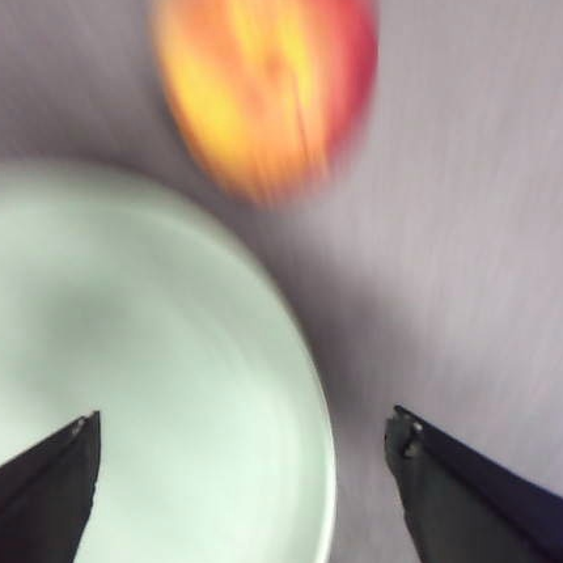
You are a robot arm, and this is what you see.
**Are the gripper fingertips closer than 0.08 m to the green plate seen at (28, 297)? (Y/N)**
N

